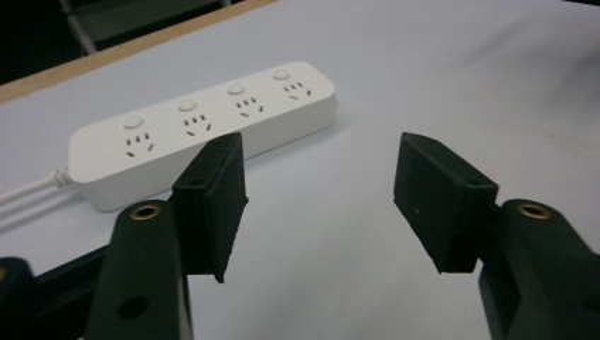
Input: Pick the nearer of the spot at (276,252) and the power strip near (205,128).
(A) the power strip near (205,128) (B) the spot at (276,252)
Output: B
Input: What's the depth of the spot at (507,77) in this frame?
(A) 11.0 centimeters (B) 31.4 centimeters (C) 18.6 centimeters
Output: B
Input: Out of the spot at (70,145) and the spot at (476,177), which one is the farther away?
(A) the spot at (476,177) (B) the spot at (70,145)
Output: B
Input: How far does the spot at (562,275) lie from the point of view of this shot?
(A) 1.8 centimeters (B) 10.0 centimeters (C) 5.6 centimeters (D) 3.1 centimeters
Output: C
